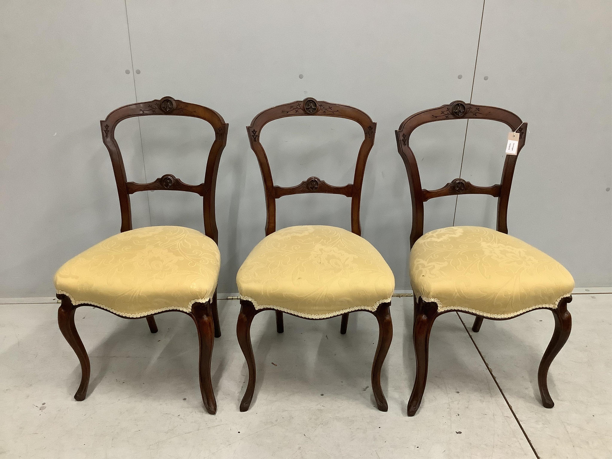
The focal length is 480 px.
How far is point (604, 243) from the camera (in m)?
2.099
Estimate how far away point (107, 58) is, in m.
1.784
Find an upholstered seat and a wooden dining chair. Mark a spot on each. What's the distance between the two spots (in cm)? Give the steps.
Upholstered seat: pixel (485, 273), depth ≈ 137.5 cm
Wooden dining chair: pixel (152, 253), depth ≈ 145.8 cm
Gap across the image ≈ 97.5 cm
Depth gap = 145.8 - 137.5 = 8.3 cm
Distance = √(gap across the image² + depth gap²) = √(97.5² + 8.3²) = 97.9 cm
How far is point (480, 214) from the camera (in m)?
2.029
